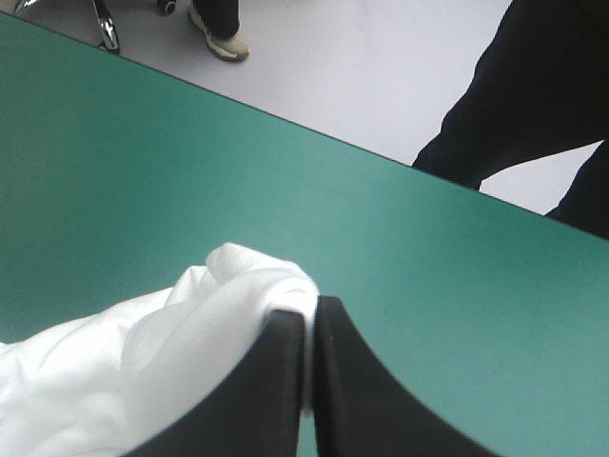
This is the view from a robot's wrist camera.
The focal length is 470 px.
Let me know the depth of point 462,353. approx. 34.6 cm
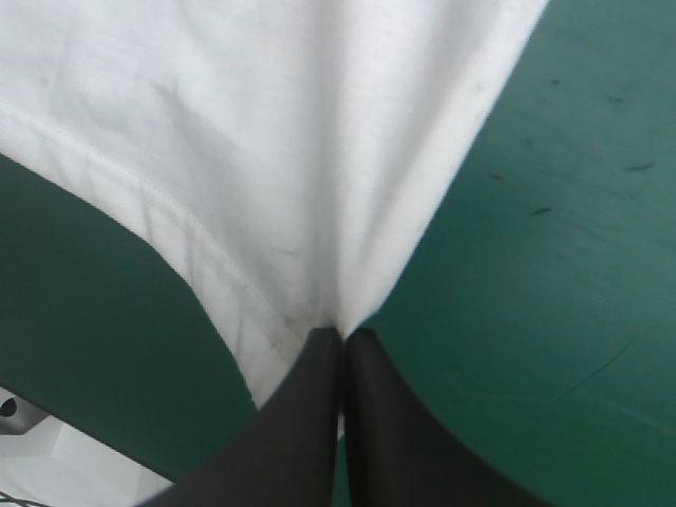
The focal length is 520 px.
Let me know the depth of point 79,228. approx. 19.9 cm
